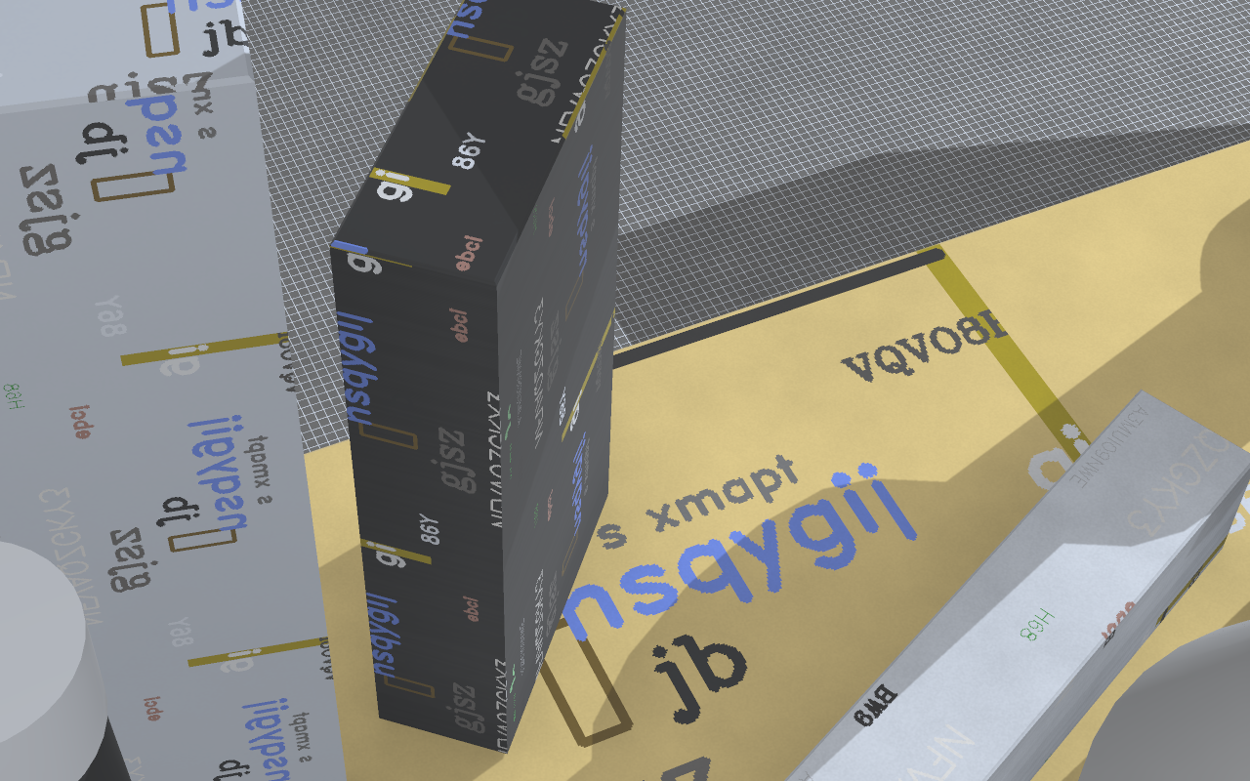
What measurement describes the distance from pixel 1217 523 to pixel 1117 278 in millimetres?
123

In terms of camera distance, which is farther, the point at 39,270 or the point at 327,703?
the point at 327,703

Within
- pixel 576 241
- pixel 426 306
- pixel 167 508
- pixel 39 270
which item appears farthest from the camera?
pixel 576 241

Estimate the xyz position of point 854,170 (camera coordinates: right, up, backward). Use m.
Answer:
(0.205, 0.197, -1.989)

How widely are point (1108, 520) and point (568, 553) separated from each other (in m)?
0.146

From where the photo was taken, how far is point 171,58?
33.4cm

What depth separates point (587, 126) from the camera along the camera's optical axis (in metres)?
0.498

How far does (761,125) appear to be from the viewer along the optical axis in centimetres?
202.3

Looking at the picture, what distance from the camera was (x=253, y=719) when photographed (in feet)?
1.520

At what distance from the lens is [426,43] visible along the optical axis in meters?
2.082

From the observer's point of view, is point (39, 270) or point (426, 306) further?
point (426, 306)

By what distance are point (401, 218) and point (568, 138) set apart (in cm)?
4.4

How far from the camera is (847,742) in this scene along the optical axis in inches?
21.53

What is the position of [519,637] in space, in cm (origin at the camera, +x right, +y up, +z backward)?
(-2.7, -6.3, -56.7)

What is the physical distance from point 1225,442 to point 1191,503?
25 millimetres

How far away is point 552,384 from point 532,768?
0.118 m

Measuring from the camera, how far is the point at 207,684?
17.71 inches

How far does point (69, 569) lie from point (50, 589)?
0.516 ft

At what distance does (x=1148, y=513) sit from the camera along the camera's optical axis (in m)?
0.596

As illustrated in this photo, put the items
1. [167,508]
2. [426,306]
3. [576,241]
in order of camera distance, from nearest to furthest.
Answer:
[167,508]
[426,306]
[576,241]

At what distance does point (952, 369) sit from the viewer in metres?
0.684

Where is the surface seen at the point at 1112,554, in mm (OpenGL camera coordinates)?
(129, -43, -586)

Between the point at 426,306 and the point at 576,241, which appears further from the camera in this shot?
the point at 576,241
